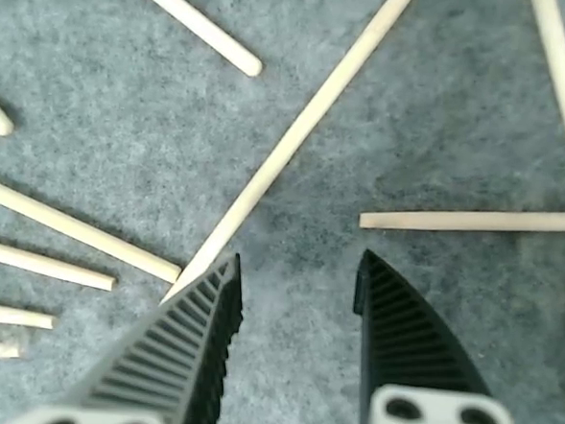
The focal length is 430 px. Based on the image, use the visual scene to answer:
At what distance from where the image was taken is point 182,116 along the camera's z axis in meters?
0.139

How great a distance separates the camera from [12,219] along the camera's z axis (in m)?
0.147

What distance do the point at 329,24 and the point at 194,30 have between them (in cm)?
4.1

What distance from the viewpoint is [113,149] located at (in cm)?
14.1

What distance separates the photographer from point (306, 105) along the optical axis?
0.443ft

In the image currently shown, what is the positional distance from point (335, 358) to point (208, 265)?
5.2 cm

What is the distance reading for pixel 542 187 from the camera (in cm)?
13.2

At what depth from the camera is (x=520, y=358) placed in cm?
13.8

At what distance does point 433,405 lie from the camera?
7.0 centimetres

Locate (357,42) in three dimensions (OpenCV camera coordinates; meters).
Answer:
(0.022, -0.050, 0.129)

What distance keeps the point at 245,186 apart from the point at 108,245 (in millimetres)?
48

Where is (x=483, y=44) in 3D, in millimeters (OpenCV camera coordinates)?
(59, -49, 129)

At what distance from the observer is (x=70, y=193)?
14.4 centimetres

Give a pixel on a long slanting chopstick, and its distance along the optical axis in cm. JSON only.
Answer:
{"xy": [295, 147], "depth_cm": 13.4}

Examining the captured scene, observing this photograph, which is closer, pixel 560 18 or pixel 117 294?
pixel 560 18

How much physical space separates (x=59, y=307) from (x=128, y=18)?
98 millimetres
